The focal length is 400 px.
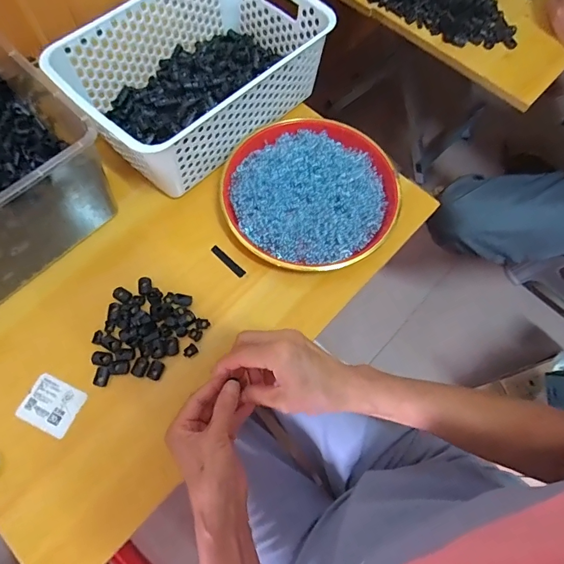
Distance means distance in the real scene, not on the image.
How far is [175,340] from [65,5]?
0.558 meters

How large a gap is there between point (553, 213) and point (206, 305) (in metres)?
0.595

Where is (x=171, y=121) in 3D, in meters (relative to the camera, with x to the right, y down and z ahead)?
(-0.144, -0.209, 0.525)

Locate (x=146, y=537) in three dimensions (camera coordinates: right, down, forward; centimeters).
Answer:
(-28.2, 53.0, 83.6)

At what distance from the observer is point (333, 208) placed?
499 mm

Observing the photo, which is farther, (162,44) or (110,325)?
(162,44)

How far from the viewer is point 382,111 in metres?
1.189

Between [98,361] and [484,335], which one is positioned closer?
[98,361]

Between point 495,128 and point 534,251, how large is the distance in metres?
0.667

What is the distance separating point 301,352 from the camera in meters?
0.351

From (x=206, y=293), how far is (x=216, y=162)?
175mm

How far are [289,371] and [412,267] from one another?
0.733 m

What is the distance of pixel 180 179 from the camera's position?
48.7 cm

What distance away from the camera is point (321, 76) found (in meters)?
1.175

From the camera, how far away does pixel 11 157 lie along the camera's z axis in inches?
19.87

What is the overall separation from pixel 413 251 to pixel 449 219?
30.5 centimetres

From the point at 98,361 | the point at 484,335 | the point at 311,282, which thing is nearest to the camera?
the point at 98,361

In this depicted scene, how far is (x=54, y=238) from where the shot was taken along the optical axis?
456mm

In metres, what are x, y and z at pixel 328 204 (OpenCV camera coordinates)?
(0.058, -0.096, 0.500)

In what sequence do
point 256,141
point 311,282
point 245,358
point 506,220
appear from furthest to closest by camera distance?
point 506,220 → point 256,141 → point 311,282 → point 245,358

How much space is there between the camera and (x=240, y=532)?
339 mm

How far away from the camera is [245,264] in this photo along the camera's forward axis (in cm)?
49.0

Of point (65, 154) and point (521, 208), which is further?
point (521, 208)
